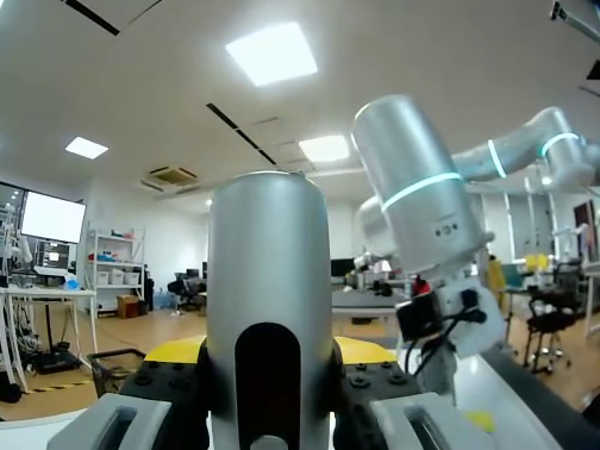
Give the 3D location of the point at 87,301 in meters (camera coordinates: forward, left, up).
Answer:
(3.287, 3.915, -1.429)

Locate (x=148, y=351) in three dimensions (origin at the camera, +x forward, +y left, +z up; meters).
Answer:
(2.154, 1.644, -1.409)

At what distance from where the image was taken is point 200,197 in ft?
16.70

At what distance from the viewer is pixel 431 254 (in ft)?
0.67

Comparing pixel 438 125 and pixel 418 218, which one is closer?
pixel 418 218

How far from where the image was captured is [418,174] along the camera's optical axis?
21.9 centimetres

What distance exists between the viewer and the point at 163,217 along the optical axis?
5.03 meters

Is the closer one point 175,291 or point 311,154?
point 311,154

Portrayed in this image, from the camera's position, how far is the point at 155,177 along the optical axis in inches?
156.69

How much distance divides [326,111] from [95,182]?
4370 millimetres

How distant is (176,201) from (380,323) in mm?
4888

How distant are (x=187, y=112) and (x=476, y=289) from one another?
2897 millimetres

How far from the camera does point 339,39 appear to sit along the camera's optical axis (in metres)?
1.58

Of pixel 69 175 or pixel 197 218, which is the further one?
pixel 197 218

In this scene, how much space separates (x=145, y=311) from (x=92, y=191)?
2.56 meters

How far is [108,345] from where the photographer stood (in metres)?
1.99

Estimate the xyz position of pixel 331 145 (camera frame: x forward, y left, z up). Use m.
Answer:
(3.343, -0.447, 1.087)

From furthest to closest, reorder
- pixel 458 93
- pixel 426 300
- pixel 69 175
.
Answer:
pixel 69 175, pixel 458 93, pixel 426 300

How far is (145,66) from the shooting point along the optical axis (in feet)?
5.17

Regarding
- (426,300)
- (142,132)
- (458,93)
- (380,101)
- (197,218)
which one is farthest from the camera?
(197,218)

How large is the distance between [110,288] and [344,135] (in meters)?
4.70

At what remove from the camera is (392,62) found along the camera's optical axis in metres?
1.79

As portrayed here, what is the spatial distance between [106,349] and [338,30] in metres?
3.73
